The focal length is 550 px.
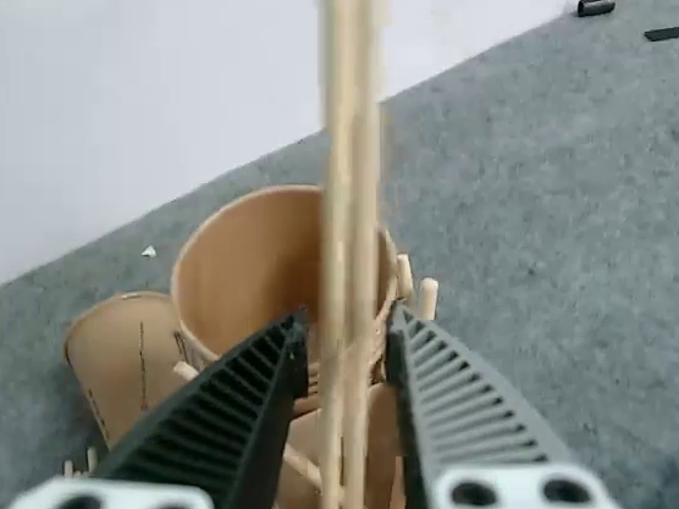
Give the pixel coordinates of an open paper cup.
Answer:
[253,260]

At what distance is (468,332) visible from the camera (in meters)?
0.354

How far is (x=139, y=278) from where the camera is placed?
1.405 ft

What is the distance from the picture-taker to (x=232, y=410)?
0.098 metres

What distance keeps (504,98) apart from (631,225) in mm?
182

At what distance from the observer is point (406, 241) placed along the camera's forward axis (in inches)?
16.30

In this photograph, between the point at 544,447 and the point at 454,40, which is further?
the point at 454,40

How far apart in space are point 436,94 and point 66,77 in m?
0.324

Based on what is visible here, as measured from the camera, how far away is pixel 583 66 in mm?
529

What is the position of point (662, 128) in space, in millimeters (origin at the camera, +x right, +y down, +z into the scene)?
(266, -104, 455)

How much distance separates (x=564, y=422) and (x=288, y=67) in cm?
33.8

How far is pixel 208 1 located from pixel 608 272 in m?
0.338

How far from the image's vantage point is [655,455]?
0.949 feet

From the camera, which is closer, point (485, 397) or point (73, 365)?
point (485, 397)

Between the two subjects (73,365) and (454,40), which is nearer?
(73,365)

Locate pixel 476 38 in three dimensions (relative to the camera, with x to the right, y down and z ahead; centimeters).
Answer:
(13.9, -21.8, 55.3)

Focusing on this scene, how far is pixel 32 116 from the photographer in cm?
38.1

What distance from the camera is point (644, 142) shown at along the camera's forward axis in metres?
0.448
